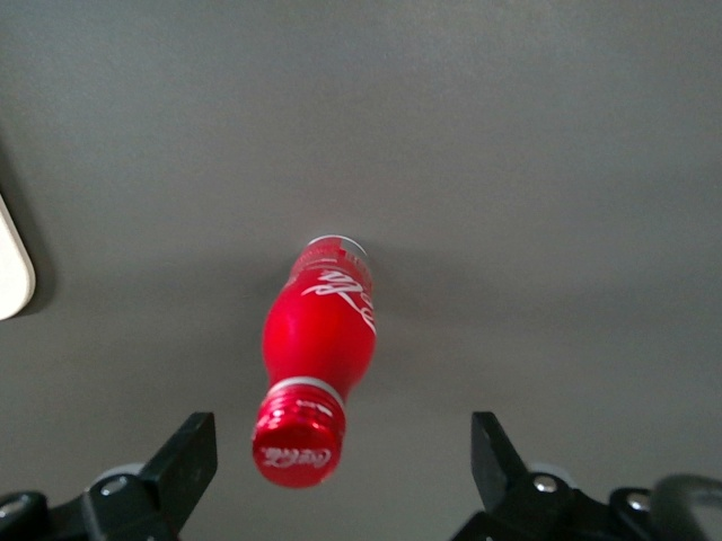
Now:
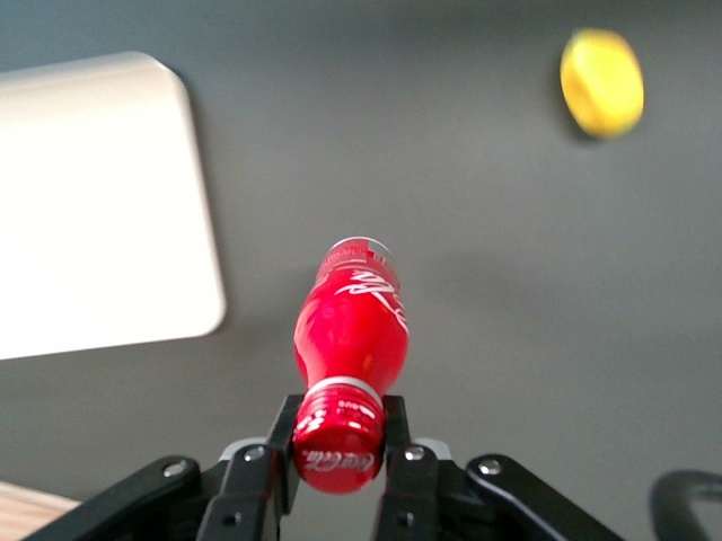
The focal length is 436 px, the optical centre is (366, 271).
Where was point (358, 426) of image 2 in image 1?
moved
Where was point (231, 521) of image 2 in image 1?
on the gripper
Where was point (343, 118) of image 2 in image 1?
out of view
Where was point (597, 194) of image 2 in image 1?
[573, 59]
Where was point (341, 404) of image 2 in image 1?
moved
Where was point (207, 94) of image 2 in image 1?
out of view
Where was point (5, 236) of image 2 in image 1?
out of view
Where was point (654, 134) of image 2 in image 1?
out of view
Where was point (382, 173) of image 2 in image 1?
[240, 43]
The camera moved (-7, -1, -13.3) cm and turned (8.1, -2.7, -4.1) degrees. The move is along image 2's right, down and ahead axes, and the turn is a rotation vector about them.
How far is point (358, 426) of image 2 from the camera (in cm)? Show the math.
Match in image 1: it moved, so can't triangulate
Depth ~ 12.0 cm
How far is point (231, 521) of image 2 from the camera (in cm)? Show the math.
Match in image 1: it moves with the camera, so can't triangulate
Depth ~ 7.8 cm
